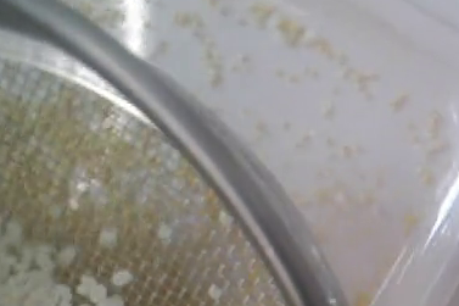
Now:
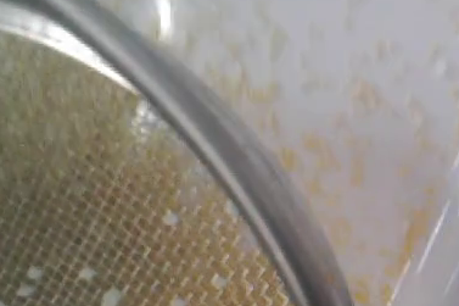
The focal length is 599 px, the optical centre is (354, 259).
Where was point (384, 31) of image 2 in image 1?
[351, 134]
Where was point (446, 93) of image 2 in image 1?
[400, 192]
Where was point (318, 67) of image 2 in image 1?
[291, 159]
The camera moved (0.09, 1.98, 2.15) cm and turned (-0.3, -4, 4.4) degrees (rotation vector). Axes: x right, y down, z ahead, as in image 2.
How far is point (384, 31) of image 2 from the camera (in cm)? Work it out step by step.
In image 1: (351, 134)
Lens distortion: small
Without the rotation = (351, 134) rotated by (0.3, 4, -4.4) degrees = (383, 130)
Disparity in y = 130 − 31 = 99 px
Pixels from centre = 130 − 259 = -129 px
Depth = (focal length × move down − pixels from centre × move ahead) ÷ disparity = (599 × 1.98 − (-129) × 2.15) ÷ 99 = (1186.02 − (-277.35)) ÷ 99 = 1463.37 ÷ 99 = 14.8 cm
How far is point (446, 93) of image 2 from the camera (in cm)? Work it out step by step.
In image 1: (400, 192)
Lens distortion: small
Without the rotation = (400, 192) rotated by (0.3, 4, -4.4) degrees = (437, 183)
Disparity in y = 183 − 93 = 90 px
Pixels from centre = 183 − 259 = -76 px
Depth = (focal length × move down − pixels from centre × move ahead) ÷ disparity = (599 × 1.98 − (-76) × 2.15) ÷ 90 = (1186.02 − (-163.4)) ÷ 90 = 1349.42 ÷ 90 = 15.0 cm
